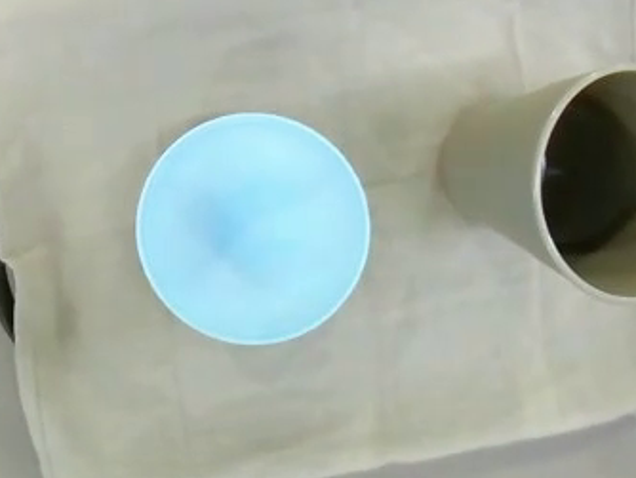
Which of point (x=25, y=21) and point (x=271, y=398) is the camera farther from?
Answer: point (x=271, y=398)
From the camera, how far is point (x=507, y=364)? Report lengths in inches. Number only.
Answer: 16.1
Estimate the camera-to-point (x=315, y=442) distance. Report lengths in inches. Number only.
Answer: 15.7
